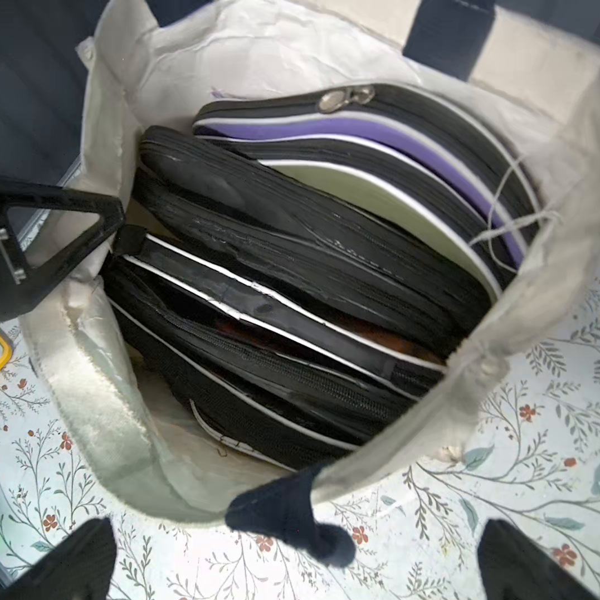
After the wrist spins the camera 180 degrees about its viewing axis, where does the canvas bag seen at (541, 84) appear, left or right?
left

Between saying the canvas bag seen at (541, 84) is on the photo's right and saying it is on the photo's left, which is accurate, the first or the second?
the first

